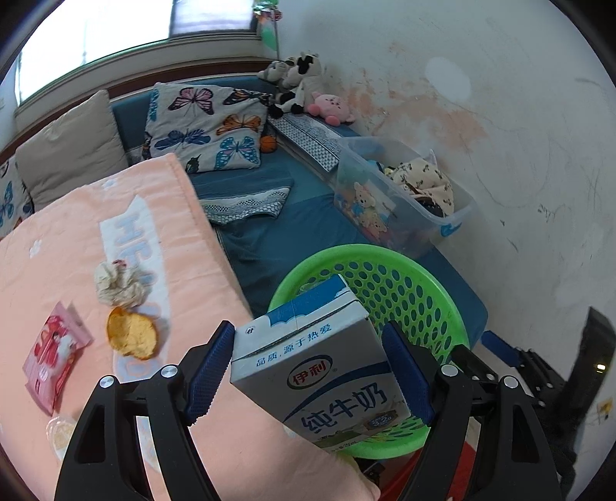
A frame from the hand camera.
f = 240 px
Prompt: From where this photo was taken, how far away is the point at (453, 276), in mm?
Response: The point at (453, 276) sits about 741 mm away.

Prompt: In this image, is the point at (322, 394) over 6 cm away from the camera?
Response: Yes

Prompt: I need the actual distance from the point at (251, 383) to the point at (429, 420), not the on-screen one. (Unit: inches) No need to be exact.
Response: Straight line: 3 in.

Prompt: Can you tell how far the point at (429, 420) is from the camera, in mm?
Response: About 58 mm from the camera.

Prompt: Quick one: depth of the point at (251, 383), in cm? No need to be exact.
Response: Depth: 9 cm.

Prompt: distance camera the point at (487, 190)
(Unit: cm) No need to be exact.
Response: The point at (487, 190) sits about 58 cm away.

